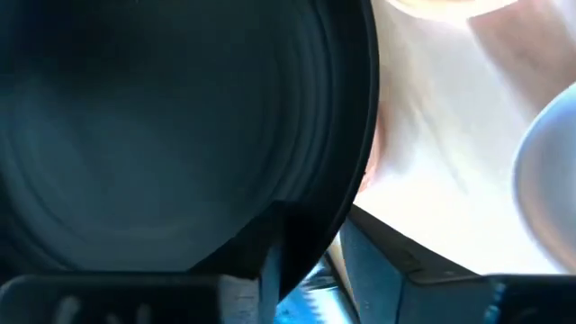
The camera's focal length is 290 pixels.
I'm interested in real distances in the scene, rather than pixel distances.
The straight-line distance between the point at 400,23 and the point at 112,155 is 25.7 centimeters.
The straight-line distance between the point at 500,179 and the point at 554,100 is 8.0 centimeters.
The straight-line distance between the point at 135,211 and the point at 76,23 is 8.8 centimeters.
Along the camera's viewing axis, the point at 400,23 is 26.4 centimeters out.
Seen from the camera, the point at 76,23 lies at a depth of 12.8 centimeters.
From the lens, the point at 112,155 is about 13.5 centimeters away.
